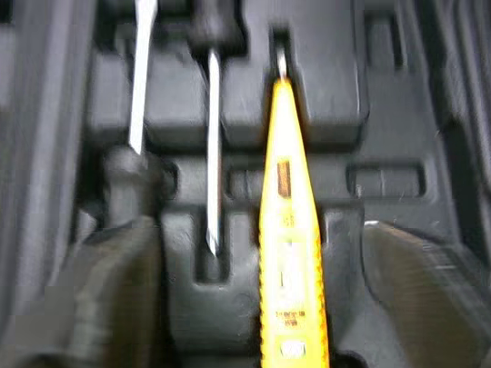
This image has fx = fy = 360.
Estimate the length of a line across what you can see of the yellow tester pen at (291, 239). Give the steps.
True span ≈ 1.7 cm
Edge pixels: (260, 241), (319, 239)
Span in pixels = √((319 − 260)² + (241 − 239)²) = 59 px
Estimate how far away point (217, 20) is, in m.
0.119
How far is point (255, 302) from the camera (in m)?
0.104
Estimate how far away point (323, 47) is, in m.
0.120
